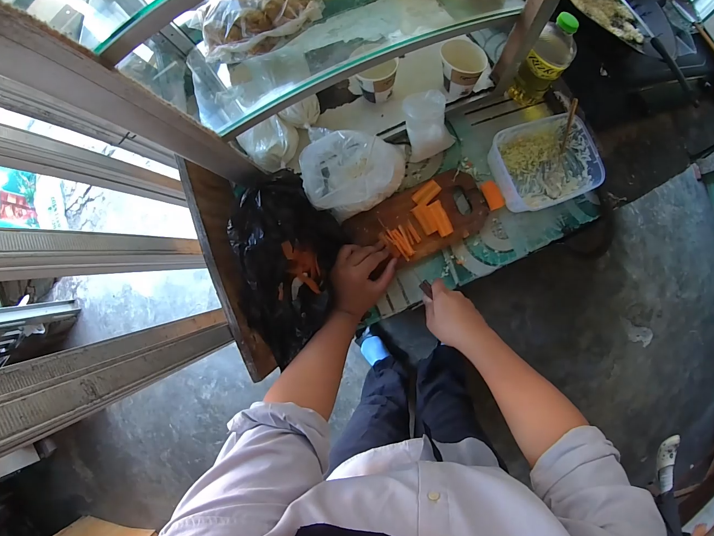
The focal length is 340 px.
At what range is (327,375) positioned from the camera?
16.97 inches

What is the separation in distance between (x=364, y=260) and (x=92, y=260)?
0.371 metres

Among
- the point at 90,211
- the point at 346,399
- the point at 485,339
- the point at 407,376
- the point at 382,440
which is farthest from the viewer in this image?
the point at 90,211

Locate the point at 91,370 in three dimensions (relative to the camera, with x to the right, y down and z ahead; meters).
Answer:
(-0.200, 0.079, 0.188)

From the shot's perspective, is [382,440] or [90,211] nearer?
[382,440]

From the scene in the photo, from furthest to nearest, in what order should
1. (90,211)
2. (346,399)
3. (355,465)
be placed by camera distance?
(90,211) → (346,399) → (355,465)

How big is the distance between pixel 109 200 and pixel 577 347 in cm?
249.7

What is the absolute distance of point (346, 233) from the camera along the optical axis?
0.552 metres

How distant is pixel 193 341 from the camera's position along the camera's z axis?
1.113ft

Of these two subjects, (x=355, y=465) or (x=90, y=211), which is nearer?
(x=355, y=465)

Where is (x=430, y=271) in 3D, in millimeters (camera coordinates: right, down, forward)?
(123, 6, 554)

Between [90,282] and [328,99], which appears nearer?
[328,99]

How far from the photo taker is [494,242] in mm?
543

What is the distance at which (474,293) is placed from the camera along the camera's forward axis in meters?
1.310

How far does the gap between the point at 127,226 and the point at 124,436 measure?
1.260 meters

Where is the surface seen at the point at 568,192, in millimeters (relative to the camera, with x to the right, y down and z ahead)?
(394, -139, 521)

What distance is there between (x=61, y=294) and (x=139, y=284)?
72.0 centimetres

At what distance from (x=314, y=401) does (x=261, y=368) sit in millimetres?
95

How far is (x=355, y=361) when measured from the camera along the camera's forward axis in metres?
1.318

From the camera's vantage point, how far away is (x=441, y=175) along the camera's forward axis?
556 millimetres

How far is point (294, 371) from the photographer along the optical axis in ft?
1.385

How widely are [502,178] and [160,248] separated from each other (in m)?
0.502

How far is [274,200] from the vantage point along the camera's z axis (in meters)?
0.430
